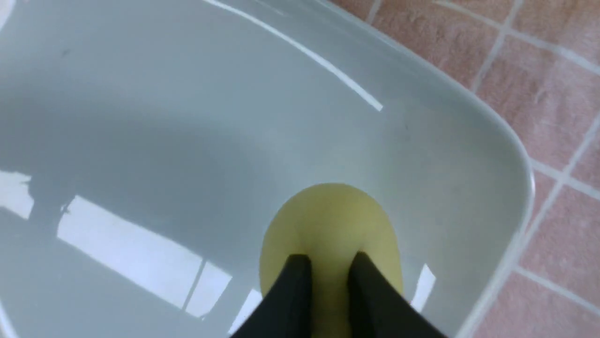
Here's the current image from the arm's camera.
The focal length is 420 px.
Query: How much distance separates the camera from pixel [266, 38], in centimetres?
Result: 18.2 centimetres
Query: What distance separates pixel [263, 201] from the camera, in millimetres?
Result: 196 millimetres
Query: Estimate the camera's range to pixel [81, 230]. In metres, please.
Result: 0.216 metres
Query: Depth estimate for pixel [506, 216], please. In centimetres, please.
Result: 19.2 centimetres
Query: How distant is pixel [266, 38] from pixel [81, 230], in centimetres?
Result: 13.5 centimetres
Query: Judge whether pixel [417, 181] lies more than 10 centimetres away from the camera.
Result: Yes
